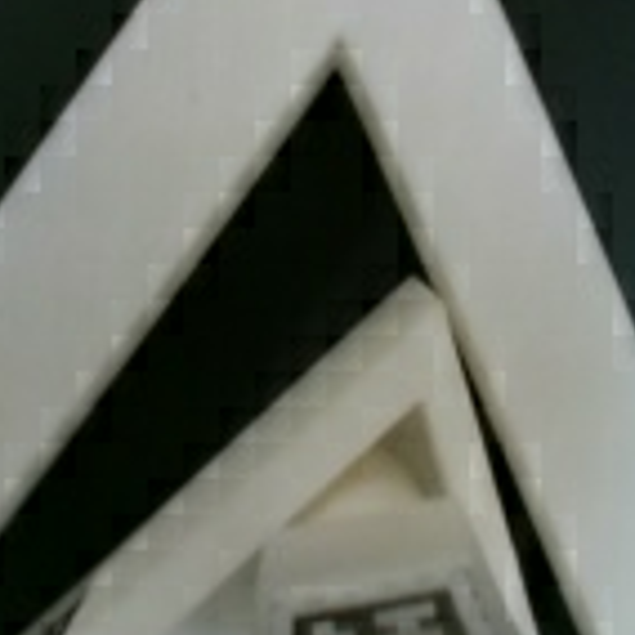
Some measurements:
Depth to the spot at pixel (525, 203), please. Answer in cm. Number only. 10.7
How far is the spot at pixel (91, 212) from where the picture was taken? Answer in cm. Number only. 10.6
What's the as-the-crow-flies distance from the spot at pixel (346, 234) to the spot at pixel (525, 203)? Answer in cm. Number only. 3.5
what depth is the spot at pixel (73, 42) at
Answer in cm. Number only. 13.2
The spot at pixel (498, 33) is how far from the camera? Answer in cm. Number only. 10.5
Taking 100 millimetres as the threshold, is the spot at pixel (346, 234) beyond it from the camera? Yes
